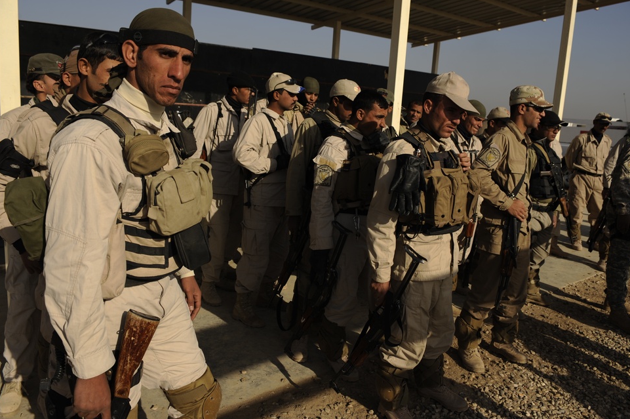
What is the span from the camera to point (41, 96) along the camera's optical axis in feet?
10.9

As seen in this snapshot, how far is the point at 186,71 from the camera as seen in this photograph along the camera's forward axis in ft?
5.55

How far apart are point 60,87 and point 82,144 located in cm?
179

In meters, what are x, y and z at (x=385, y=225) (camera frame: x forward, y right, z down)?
(2.49, 0.40, 0.09)

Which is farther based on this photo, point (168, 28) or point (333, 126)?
point (333, 126)

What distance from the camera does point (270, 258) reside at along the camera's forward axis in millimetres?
4302

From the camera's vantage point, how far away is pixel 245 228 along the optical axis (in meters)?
3.93

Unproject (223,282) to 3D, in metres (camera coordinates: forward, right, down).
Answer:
(4.63, -0.96, 0.77)

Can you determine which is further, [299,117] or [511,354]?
[299,117]

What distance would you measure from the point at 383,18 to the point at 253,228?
8486 millimetres

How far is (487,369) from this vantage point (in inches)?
134

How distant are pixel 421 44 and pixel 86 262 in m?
13.3

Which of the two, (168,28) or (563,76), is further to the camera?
(563,76)

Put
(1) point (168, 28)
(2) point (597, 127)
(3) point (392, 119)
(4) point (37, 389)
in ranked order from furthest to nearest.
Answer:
(2) point (597, 127) > (3) point (392, 119) > (4) point (37, 389) > (1) point (168, 28)

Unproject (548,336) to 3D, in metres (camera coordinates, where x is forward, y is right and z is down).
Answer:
(4.07, 2.17, 1.17)

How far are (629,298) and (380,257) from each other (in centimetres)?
435

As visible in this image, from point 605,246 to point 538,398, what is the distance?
3896 mm

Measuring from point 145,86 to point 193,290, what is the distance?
0.92m

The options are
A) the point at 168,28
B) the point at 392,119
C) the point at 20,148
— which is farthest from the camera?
the point at 392,119

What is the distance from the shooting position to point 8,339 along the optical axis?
101 inches

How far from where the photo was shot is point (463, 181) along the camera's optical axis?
2.54m

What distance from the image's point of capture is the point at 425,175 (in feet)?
8.11

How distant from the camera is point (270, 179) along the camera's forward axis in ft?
12.7
